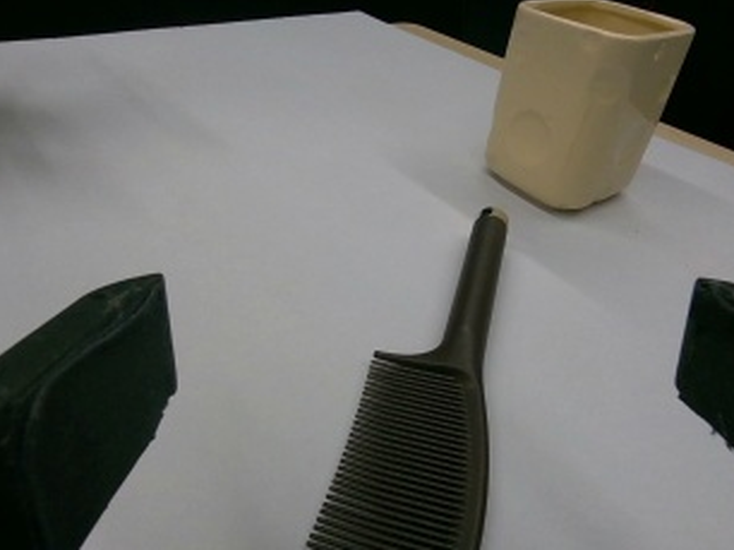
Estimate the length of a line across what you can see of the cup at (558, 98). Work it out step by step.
Actual size ≈ 9.8 cm
Endpoints: (498, 81), (655, 126)
Apparent size = √((655 − 498)² + (126 − 81)²) = 163 px
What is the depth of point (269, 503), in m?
0.172
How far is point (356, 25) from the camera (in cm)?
63.9
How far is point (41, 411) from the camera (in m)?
0.055
